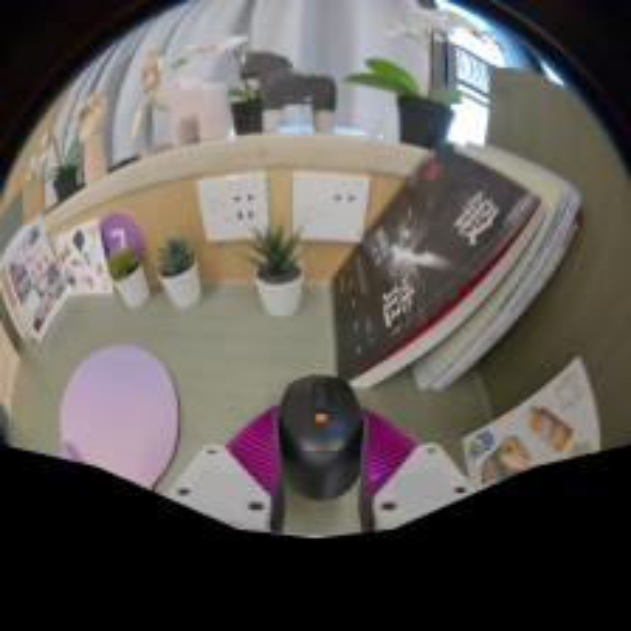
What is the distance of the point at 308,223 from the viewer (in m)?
0.295

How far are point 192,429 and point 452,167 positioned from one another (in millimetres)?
359

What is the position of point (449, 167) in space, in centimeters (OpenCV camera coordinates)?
(12.9, -14.2, 18.0)

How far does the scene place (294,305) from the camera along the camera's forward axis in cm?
31.3

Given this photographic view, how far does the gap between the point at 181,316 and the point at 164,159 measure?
0.222 meters

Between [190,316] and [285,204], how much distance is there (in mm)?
198

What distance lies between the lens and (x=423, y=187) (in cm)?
21.3

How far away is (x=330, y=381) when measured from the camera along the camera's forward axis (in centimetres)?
14.3

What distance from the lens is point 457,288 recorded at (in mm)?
146

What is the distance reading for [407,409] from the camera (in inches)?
9.05

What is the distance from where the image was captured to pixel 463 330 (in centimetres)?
19.2

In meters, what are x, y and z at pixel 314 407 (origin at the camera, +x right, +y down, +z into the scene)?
(-0.001, 0.049, 0.124)

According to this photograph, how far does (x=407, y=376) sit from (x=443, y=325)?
4.14 inches

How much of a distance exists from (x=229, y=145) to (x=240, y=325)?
22.6 cm

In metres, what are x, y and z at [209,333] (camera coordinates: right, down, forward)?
(-0.135, 0.024, 0.293)

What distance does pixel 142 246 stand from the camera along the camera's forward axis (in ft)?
1.016

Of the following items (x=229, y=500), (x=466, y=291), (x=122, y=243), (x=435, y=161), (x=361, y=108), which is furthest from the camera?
(x=361, y=108)

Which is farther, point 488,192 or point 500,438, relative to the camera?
point 500,438

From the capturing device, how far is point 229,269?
35.1 cm

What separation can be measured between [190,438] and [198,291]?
21.1cm

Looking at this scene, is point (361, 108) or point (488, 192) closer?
point (488, 192)

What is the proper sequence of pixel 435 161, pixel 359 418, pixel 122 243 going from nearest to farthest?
1. pixel 359 418
2. pixel 435 161
3. pixel 122 243

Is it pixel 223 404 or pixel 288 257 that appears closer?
pixel 223 404
